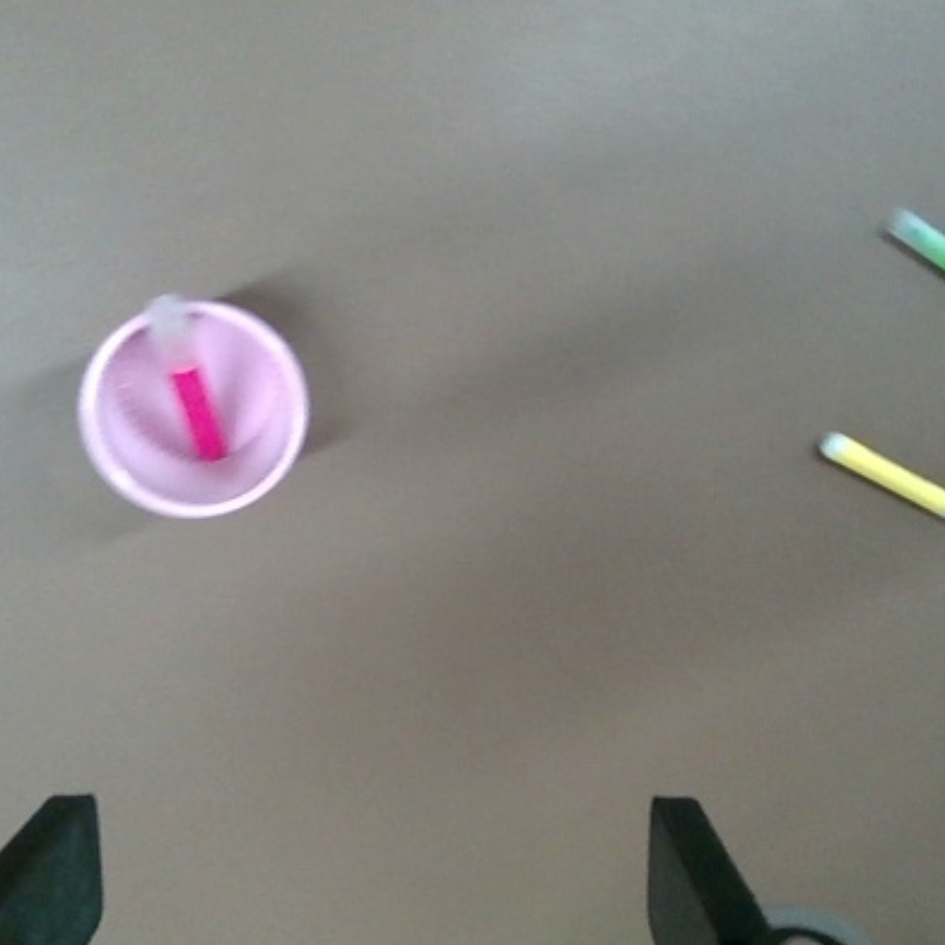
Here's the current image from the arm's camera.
the pink cup near (165, 490) in-plane gripper correction (meters; count right and up as positive): -0.110, 0.044
the pink marker near (169, 314) vertical displacement from fingertip boresight, wrist camera (meters; positive means up): 0.117
gripper advance to level with the pink cup near (165, 490) (meters): 0.254
the pink marker near (169, 314) sideways correction (meters; positive means right): -0.095
gripper advance to level with the pink marker near (169, 314) (meters): 0.216
